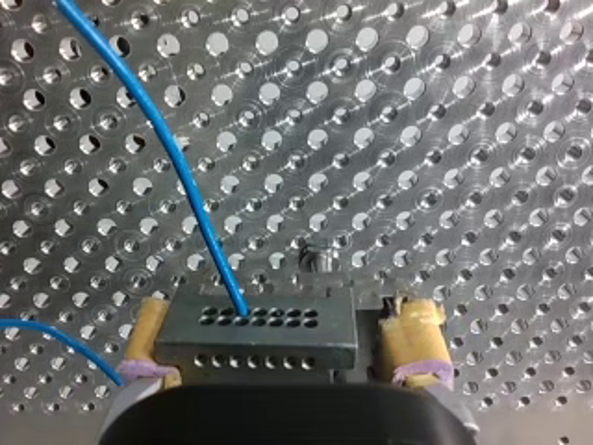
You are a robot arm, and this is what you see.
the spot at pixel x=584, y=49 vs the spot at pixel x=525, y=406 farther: the spot at pixel x=525, y=406
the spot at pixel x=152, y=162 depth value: 25.0 centimeters
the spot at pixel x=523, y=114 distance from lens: 24.0 centimeters
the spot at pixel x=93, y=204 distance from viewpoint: 25.8 centimeters
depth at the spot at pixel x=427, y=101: 23.8 centimeters
